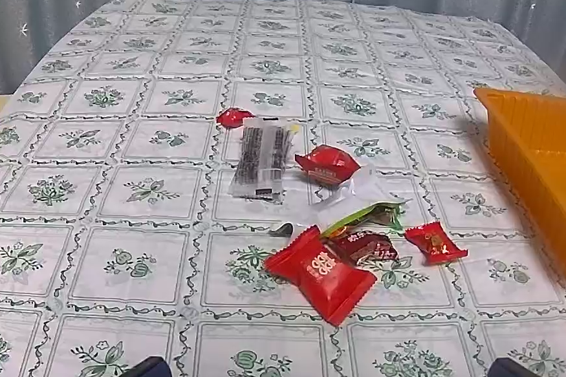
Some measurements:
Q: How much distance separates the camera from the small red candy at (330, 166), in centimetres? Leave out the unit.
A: 40.8
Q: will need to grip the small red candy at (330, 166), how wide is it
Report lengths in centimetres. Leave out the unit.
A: 3.9
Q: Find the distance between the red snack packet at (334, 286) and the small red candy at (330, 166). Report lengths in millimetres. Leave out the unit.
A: 123
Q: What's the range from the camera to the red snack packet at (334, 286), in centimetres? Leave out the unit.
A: 33.0
